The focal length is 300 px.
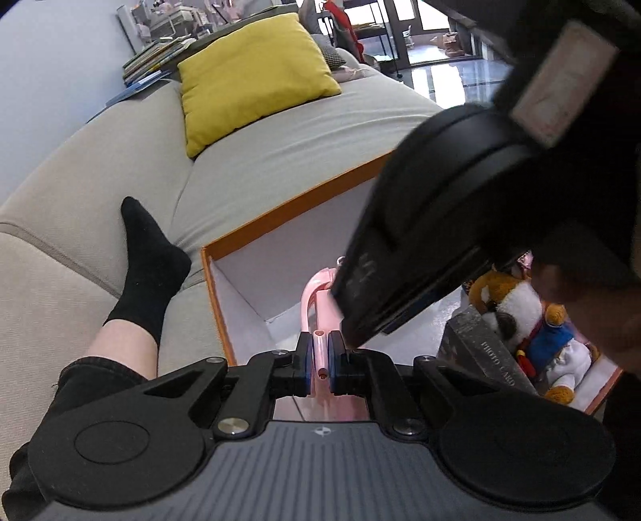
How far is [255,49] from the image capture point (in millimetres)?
632

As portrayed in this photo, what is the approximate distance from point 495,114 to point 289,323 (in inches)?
9.71

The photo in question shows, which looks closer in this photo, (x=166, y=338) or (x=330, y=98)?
(x=166, y=338)

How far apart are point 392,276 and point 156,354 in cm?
32.5

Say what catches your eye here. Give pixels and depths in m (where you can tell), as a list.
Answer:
- black sock [148,261]: 0.370 m
- pink selfie stick [321,297]
- orange-rimmed white box [281,209]: 0.205 m
- dark photo-card box [485,353]: 0.150 m
- yellow cushion [252,76]: 0.630 m
- plush toy [533,321]: 0.145 m

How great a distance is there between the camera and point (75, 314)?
281 millimetres

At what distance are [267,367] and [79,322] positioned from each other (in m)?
0.349

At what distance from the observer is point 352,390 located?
10.0 cm

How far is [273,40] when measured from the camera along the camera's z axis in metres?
0.625

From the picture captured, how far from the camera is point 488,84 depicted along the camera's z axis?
4.928 ft

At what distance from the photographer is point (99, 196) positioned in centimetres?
38.5

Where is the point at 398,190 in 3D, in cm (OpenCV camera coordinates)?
(1.5, -1.7, 5.7)

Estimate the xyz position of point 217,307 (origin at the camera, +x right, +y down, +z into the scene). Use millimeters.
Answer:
(-62, 20, 167)

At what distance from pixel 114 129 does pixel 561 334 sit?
0.769m

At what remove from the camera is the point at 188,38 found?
820 millimetres

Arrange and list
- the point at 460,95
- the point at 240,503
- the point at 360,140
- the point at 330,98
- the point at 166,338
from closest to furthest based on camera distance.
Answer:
the point at 240,503, the point at 166,338, the point at 360,140, the point at 330,98, the point at 460,95

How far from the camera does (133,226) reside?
405 mm

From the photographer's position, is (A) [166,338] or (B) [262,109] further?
(B) [262,109]
